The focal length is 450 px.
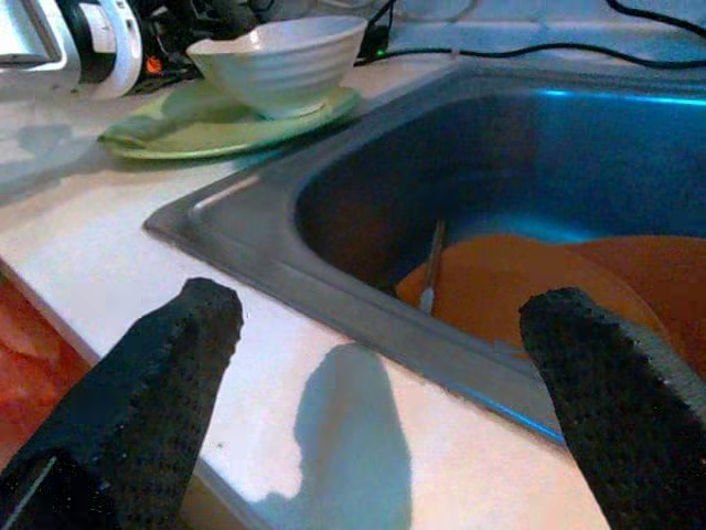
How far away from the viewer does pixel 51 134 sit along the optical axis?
467 millimetres

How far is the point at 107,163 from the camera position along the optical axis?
1.213 ft

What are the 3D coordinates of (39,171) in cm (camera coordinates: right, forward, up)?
(-26.5, 37.8, 7.9)

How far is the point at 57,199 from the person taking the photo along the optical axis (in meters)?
0.325

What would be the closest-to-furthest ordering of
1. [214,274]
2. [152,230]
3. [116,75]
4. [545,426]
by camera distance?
[545,426] → [214,274] → [152,230] → [116,75]

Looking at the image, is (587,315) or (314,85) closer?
(587,315)

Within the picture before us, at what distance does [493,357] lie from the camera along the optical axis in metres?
0.158

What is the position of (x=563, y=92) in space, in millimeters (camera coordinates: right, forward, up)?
(207, 423, 166)

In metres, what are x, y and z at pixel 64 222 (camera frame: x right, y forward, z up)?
(-0.189, 0.293, 0.028)

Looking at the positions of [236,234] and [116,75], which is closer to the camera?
[236,234]

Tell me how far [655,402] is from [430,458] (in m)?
0.081

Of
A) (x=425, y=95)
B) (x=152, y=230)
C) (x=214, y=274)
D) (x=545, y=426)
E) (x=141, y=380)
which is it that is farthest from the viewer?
(x=425, y=95)

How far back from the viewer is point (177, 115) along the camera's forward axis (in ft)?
1.437

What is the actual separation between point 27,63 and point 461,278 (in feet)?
1.165

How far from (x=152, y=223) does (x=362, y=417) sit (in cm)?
18.5

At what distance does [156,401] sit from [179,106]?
45.6cm

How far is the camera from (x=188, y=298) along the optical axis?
85 mm

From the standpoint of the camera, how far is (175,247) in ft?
0.812

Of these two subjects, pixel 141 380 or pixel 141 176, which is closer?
pixel 141 380

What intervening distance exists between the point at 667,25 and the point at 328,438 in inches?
19.72

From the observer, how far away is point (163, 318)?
0.076m

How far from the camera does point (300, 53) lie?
33.4 centimetres

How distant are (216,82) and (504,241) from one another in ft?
0.978
